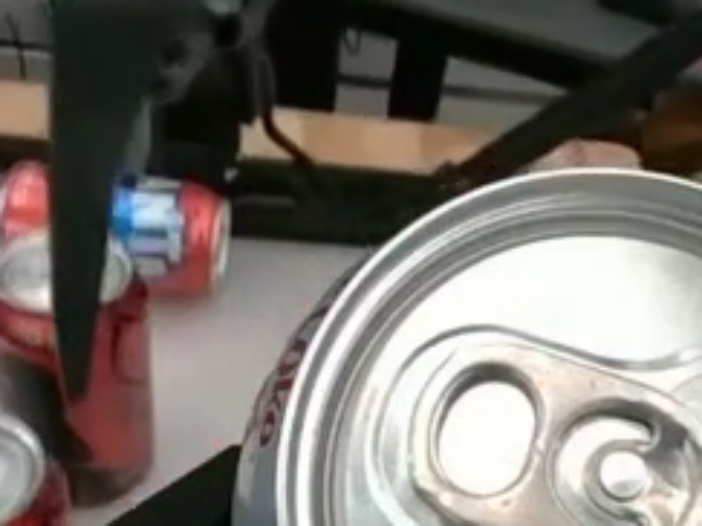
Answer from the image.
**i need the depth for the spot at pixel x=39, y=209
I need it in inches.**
Approximately 20.7 inches

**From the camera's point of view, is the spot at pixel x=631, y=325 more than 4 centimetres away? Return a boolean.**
True

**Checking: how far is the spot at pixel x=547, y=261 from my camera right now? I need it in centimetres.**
Approximately 8.8 centimetres

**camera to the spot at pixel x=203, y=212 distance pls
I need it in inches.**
Approximately 20.9 inches

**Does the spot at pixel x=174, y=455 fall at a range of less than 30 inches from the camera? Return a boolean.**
True

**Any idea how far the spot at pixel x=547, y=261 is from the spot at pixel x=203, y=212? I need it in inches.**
Approximately 17.9 inches

